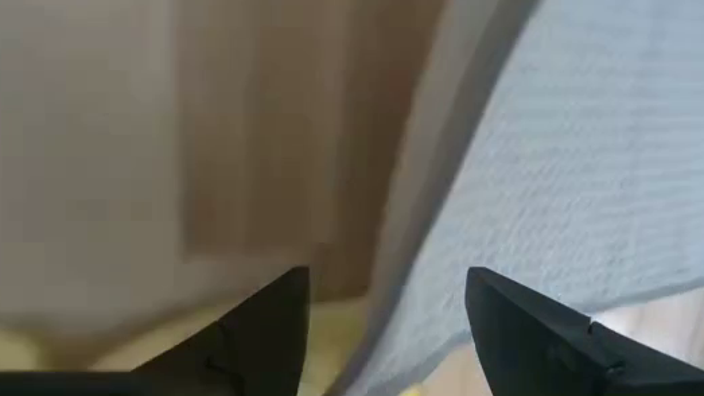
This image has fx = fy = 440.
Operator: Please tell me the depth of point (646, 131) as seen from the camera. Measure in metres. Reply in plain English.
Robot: The range from the camera to point (646, 131) is 0.196 m.
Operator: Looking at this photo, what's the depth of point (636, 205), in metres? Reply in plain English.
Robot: The distance from the camera to point (636, 205) is 0.206 m.
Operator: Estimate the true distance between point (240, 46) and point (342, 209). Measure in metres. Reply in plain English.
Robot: From point (240, 46) to point (342, 209) it is 0.055 m.
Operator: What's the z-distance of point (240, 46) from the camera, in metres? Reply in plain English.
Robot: The estimated depth of point (240, 46) from the camera is 0.113 m.
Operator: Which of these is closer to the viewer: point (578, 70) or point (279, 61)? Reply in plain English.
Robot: Between point (578, 70) and point (279, 61), the one more in the foreground is point (279, 61).
